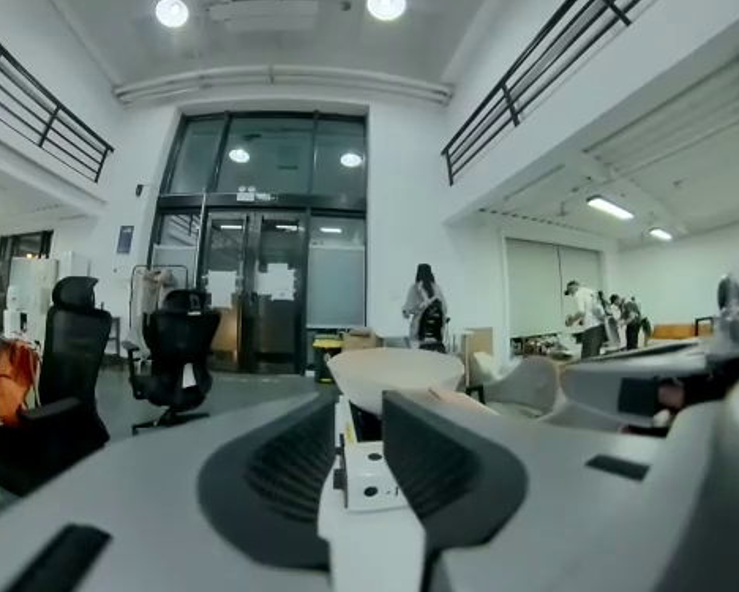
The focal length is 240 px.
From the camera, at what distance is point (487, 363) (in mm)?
2921

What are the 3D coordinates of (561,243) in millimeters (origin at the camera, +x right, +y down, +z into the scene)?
(3746, -947, 3885)

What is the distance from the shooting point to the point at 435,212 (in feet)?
11.254

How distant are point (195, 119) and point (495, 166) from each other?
4970mm

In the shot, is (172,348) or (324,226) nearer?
(172,348)

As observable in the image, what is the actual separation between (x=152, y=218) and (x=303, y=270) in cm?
262.5

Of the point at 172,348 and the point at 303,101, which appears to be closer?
the point at 172,348

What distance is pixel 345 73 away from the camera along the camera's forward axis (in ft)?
9.180

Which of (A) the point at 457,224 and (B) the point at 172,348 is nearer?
(B) the point at 172,348

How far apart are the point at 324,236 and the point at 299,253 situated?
454 mm

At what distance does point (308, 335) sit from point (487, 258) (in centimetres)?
296.4

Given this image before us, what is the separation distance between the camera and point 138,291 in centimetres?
242.4

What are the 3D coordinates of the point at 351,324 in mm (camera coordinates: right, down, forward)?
(-260, 413, 3421)

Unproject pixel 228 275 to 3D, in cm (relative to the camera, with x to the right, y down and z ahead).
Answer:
(-203.3, -27.3, 311.0)

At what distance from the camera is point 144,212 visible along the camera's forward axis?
2.590 meters

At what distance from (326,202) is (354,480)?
138.22 inches

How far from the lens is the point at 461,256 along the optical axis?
3.476 metres

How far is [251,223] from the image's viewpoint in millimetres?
3190

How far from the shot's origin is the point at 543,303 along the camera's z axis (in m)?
3.824

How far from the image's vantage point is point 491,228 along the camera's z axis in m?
3.581

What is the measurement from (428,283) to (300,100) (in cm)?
361.9
